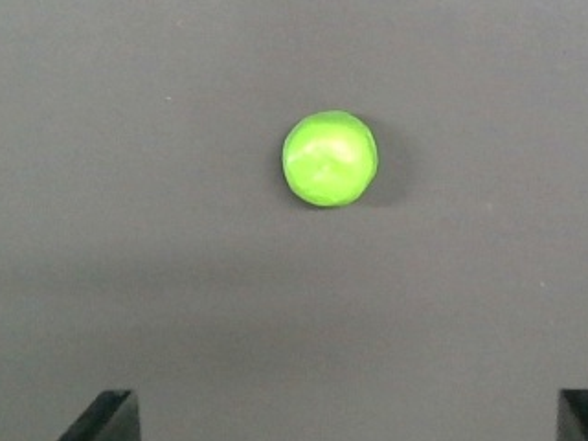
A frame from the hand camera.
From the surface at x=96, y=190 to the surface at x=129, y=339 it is 14.1 cm.
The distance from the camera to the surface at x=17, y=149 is 65.1 cm.
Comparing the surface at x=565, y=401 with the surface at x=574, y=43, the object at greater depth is the surface at x=574, y=43.
